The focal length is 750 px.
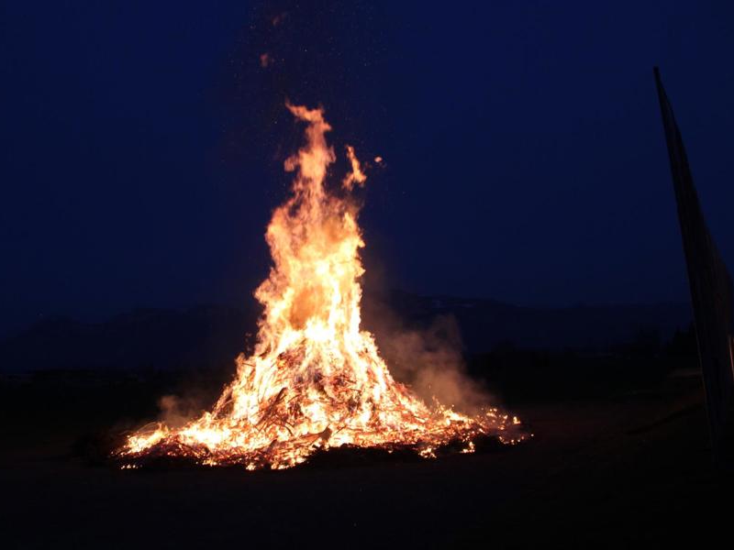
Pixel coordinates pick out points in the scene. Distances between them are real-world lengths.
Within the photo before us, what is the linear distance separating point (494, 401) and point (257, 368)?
12434 millimetres

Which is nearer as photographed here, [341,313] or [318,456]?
[318,456]

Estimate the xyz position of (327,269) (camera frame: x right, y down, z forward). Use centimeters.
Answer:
(-87, -13, 1635)

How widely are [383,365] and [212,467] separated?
509cm

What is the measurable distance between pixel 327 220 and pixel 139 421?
10827 mm

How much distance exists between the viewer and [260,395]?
15.9 metres

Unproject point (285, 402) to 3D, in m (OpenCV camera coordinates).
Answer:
(-1.64, 2.58, 15.02)

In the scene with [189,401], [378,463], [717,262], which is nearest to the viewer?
[378,463]

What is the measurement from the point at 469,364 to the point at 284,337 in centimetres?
2904

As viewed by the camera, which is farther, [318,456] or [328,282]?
[328,282]

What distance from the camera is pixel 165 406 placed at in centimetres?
2756

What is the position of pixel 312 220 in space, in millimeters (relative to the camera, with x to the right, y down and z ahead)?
(-1191, -1190, 16293)

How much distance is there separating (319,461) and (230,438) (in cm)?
253

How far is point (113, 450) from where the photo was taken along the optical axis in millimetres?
14768

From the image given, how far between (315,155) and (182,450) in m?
6.82

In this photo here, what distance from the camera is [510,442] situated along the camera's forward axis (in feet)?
47.2

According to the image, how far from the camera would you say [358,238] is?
1640 cm

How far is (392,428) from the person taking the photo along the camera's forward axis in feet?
47.6

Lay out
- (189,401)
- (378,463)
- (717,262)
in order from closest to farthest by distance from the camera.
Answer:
(378,463) < (717,262) < (189,401)

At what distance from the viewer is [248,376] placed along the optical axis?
16.5m

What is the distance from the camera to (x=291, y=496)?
10271mm

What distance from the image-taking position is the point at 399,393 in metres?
16.5

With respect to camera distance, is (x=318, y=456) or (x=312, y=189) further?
(x=312, y=189)
